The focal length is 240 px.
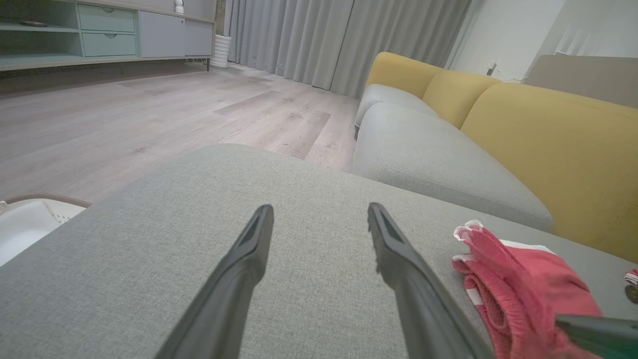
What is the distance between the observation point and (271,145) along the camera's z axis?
142.6cm

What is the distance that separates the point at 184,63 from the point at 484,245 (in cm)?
354.0

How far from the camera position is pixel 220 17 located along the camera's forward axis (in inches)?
114.16

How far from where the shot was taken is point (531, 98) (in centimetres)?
102.5

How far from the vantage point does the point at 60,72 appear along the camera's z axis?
5.302 ft

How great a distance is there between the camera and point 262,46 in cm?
360.5

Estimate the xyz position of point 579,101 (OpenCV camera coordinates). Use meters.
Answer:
(0.931, -0.317, 0.819)

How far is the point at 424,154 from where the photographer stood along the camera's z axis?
2.506 ft

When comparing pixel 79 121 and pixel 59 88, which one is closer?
pixel 79 121

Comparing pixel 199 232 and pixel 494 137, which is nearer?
pixel 199 232

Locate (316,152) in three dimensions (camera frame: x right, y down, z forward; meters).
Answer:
(-0.015, -0.235, 1.522)

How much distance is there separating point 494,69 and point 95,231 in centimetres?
265.8

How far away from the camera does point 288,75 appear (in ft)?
12.220

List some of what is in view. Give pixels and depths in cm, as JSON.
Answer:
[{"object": "garment", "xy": [518, 289], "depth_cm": 22.1}]

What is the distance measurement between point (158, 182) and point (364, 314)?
0.318m

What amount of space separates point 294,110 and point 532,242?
6.803 ft

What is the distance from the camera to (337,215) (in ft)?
1.116

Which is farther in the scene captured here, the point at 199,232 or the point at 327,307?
the point at 199,232
